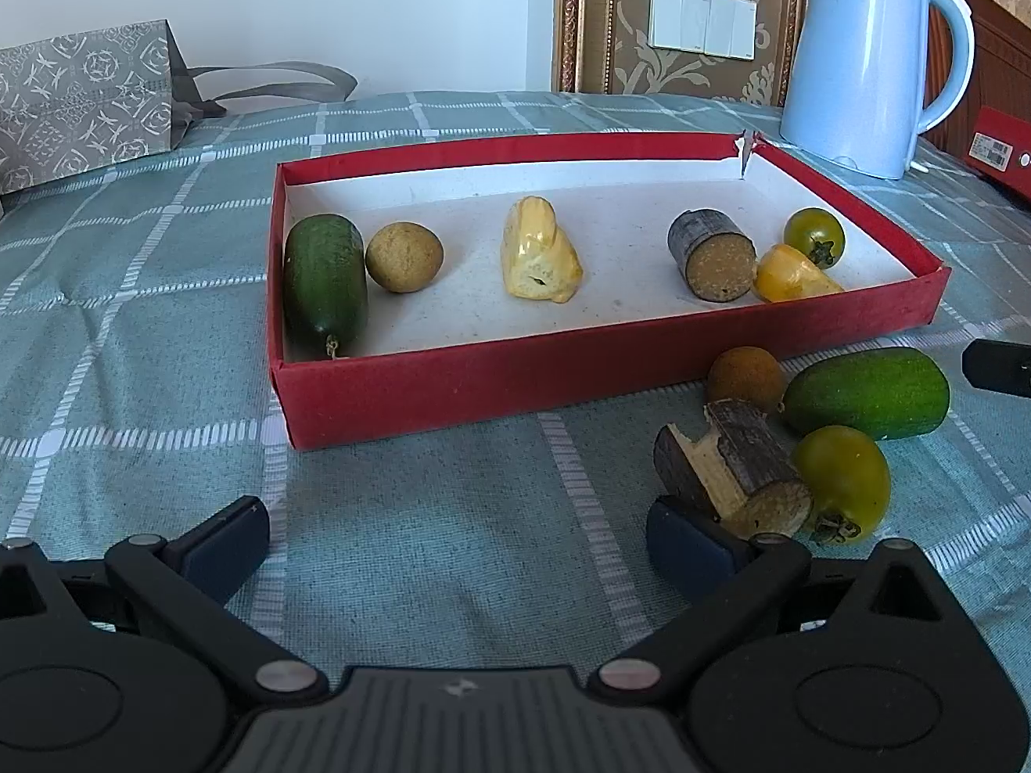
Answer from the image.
- From the red tray seen at x=544, y=383, is the blue kettle down or up in the frame? Return JSON.
- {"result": "up"}
- With the blue kettle as the goal, is the required motion of the green cucumber to the left or to the right in the image? Return JSON.
- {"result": "right"}
- Relative to the green cucumber seen at x=325, y=282, where is the brown round fruit seen at x=404, y=258 along the camera's left/right, up/down and forward/back axes? Use inches. Count right and down and forward as positive. Return JSON.
- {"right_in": 1.0, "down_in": -0.5, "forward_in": 1.3}
- to bring the dark stub seen at x=713, y=254 to the green tomato seen at x=843, y=481, closer to camera or farther from camera? Return JSON.
- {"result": "closer"}
- If the robot picked up the red tray seen at x=544, y=383, would it need to carry it left or right to reach the green cucumber? Return JSON.
- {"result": "left"}
